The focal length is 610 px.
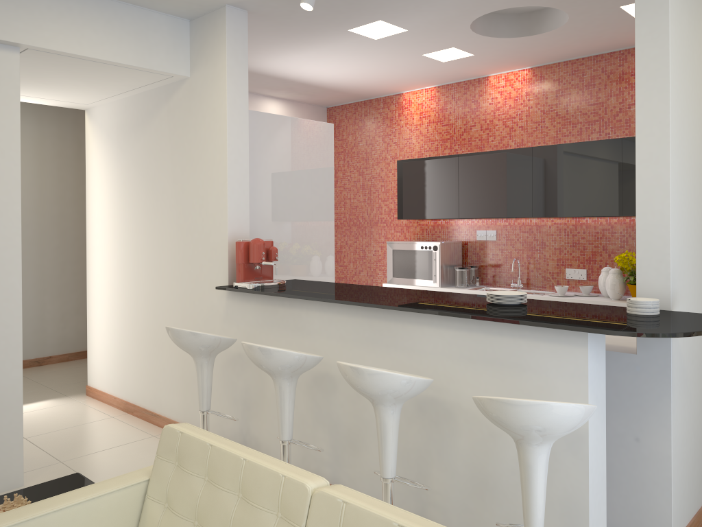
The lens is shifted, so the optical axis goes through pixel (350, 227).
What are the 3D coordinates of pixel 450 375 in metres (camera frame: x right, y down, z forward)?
(0.49, 0.73, 3.01)

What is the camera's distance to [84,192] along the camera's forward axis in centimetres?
754

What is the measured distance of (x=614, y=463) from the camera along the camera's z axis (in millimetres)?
3085

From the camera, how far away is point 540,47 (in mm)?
5374

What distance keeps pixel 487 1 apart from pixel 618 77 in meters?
1.90

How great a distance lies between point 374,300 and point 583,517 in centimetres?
142

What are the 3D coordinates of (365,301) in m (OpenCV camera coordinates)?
(0.08, 0.40, 3.32)

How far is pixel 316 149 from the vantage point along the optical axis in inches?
203

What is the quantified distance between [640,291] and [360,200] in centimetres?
485

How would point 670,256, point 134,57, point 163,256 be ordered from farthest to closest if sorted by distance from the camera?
point 163,256 → point 134,57 → point 670,256

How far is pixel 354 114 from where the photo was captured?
769cm

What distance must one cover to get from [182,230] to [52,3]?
5.82 feet

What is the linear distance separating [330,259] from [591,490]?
308 cm

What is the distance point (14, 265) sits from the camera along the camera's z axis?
379cm

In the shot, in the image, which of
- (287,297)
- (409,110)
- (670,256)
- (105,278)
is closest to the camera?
(670,256)

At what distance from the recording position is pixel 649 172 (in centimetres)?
296

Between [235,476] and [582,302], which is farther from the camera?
[582,302]

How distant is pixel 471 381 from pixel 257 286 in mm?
1657

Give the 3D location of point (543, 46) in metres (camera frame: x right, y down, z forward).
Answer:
(1.70, -1.60, 5.35)

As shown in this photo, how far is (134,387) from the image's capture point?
5.25 metres

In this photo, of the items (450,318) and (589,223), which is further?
(589,223)

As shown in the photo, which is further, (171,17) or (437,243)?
(437,243)

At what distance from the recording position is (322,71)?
616 cm
